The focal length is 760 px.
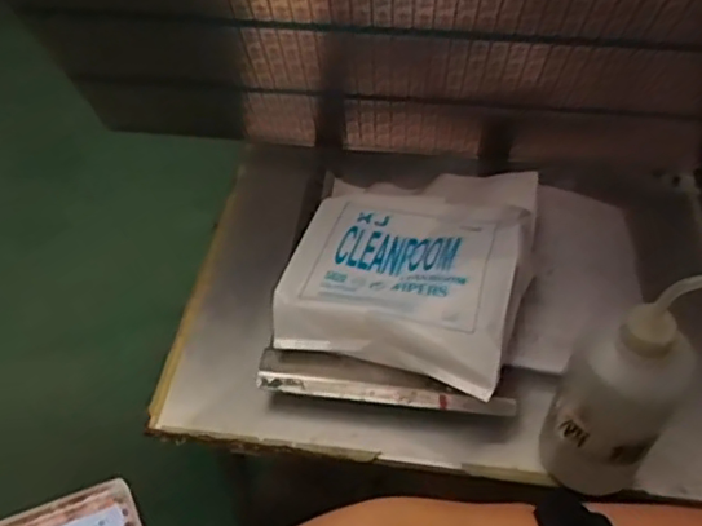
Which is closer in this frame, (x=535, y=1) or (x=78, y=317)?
(x=535, y=1)

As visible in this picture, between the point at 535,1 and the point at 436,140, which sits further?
the point at 436,140

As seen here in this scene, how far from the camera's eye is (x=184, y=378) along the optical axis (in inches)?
24.18

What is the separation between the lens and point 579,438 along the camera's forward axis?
20.17 inches

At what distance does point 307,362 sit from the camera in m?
0.591

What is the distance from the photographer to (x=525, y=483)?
0.578m

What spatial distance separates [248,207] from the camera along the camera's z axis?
74.5cm

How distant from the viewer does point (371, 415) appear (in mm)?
593

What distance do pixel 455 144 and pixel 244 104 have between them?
0.704ft

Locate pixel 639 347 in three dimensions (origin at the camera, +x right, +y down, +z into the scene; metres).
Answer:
(0.172, 0.050, 0.459)

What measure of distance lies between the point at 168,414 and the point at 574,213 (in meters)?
0.413

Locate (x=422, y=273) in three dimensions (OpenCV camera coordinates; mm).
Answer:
(54, 8, 578)

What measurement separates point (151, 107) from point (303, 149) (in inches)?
6.16

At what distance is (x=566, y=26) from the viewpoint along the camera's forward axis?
1.780 ft

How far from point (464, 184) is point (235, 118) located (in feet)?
0.760

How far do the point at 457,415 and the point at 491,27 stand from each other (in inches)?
11.37

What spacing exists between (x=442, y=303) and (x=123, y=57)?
0.346 m

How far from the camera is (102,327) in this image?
4.184 ft

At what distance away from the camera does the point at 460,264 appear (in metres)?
0.580

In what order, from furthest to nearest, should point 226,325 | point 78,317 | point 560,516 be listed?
point 78,317, point 226,325, point 560,516

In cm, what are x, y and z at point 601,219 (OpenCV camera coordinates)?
(24.2, -4.3, 74.2)

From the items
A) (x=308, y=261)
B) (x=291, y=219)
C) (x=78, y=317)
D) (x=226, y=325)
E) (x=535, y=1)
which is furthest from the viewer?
(x=78, y=317)

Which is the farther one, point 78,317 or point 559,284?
point 78,317
